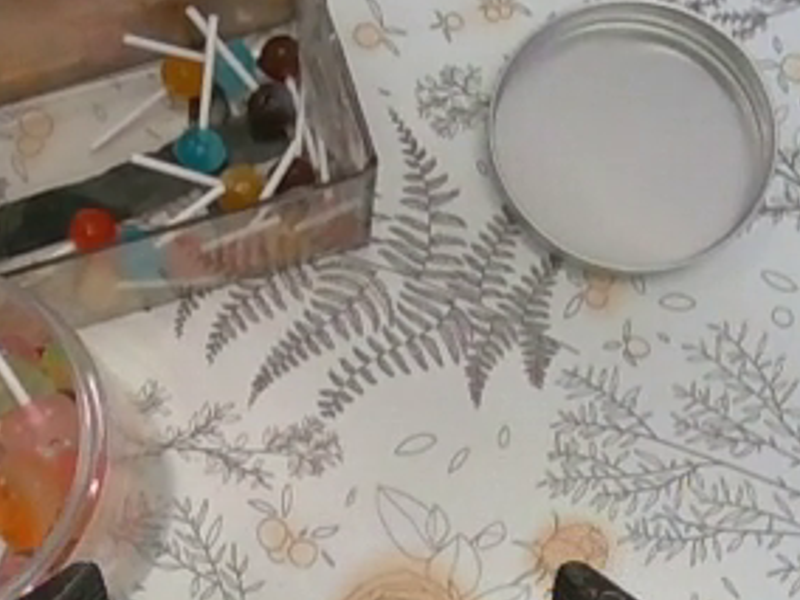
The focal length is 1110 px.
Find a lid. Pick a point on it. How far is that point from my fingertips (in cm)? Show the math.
Where the fingertips would meet: at (325, 589), depth ≈ 14.9 cm
Lid: at (632, 116), depth ≈ 34.3 cm
Forward = object depth - fingertip depth = 34.3 - 14.9 = 19.4 cm
Right of the fingertips ≈ 9.3 cm
Down from the fingertips ≈ -12.1 cm
Distance = √(forward² + right² + down²) = √(19.4² + 9.3² + (-12.1)²) = 24.7 cm
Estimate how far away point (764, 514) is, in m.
0.323
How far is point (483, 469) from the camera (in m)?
0.327
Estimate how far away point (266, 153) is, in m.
0.343
